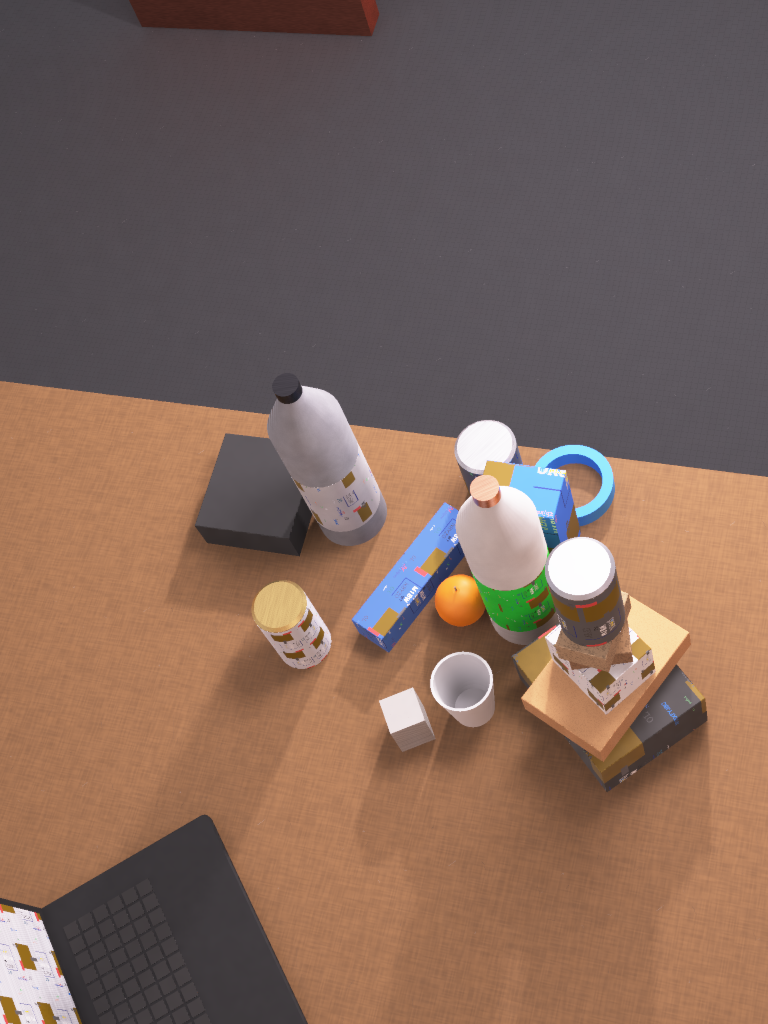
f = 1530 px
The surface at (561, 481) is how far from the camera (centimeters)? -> 171
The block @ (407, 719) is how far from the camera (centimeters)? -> 172
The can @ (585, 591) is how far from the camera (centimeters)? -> 142
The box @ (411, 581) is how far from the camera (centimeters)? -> 182
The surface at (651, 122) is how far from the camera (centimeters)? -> 325
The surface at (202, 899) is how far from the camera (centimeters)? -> 173
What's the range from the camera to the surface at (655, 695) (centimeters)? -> 166
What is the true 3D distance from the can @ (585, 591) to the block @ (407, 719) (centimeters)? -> 37
